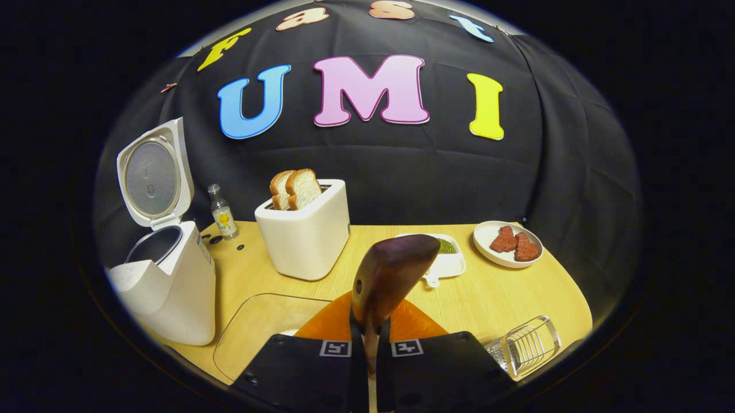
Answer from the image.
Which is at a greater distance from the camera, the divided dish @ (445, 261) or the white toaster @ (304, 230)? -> The divided dish.
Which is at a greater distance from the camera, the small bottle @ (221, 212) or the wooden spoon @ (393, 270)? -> The small bottle.
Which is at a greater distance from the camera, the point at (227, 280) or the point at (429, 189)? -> The point at (429, 189).
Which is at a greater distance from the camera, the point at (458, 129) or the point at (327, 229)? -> The point at (458, 129).
